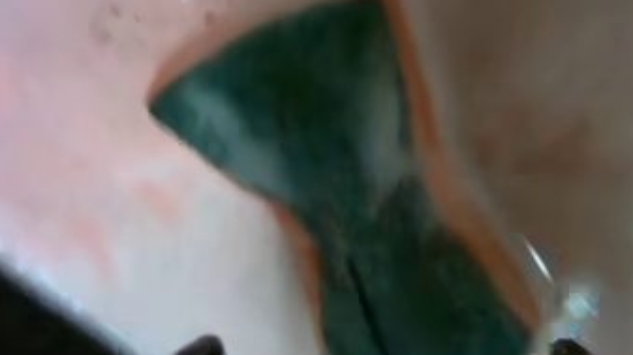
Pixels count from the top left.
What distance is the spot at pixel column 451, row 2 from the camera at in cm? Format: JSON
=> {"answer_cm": 13.0}
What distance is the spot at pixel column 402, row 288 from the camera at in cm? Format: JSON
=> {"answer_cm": 13.5}
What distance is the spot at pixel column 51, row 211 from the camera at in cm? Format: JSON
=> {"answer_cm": 16.6}
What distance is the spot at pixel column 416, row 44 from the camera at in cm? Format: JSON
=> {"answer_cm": 13.4}
